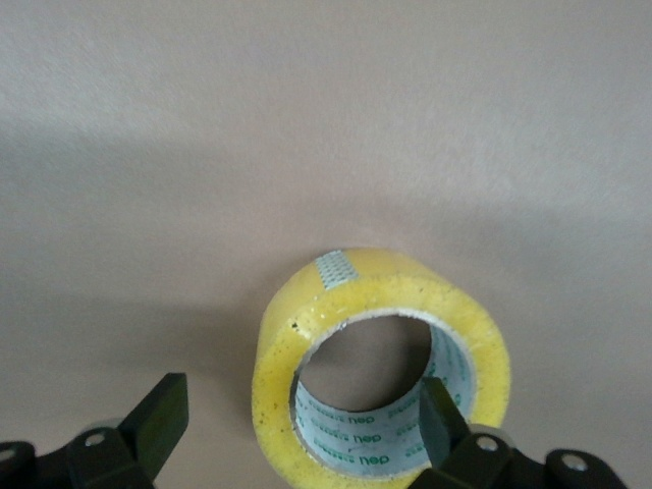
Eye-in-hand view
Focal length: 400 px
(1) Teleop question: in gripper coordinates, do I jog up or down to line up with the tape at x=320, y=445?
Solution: Down.
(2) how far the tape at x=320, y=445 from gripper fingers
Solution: Approximately 1.1in.
